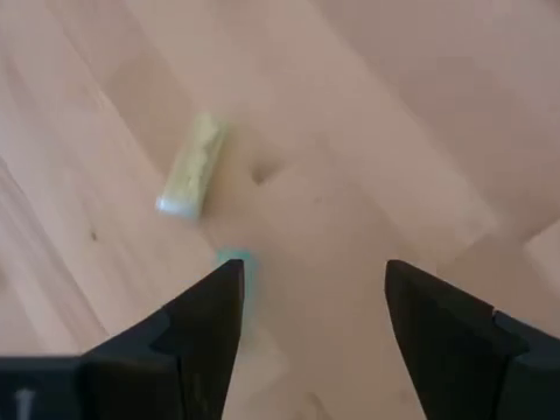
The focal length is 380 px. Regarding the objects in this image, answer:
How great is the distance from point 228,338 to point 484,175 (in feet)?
0.58

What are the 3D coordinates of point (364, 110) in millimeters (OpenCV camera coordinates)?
(49, -58, 221)

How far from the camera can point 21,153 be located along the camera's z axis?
285 mm

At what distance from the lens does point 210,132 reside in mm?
245

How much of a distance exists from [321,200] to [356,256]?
0.04 m

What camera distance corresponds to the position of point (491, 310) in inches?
2.90

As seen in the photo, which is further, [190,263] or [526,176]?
[190,263]

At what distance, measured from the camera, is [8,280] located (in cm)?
28.4

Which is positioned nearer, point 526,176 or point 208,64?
point 526,176

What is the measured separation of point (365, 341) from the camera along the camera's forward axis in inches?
8.51

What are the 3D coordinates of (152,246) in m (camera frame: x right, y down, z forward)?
(-0.085, 0.024, 0.253)

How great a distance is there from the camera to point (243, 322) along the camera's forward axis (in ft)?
0.77

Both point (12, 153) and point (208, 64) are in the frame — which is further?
point (12, 153)

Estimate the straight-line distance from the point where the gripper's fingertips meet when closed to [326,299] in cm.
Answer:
12.0

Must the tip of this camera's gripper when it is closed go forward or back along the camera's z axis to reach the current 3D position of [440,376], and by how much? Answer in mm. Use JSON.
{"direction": "back", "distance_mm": 30}

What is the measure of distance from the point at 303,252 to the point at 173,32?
17.1 centimetres

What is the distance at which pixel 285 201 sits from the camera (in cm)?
23.1

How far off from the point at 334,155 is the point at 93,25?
0.20 m

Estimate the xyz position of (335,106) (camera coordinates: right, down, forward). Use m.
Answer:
(0.033, -0.061, 0.225)

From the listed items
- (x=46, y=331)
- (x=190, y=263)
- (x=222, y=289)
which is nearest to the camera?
(x=222, y=289)

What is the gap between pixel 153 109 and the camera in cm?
25.7

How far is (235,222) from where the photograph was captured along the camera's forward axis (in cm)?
23.9

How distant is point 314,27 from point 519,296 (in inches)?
7.56

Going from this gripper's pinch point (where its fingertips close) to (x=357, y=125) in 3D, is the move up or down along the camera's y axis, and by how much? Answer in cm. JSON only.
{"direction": "up", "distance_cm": 6.8}

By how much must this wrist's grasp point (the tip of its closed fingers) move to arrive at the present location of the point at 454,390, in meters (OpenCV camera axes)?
(0.022, 0.017, -0.035)

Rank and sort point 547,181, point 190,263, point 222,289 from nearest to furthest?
point 222,289 → point 547,181 → point 190,263

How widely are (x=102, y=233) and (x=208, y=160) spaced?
9.3 cm
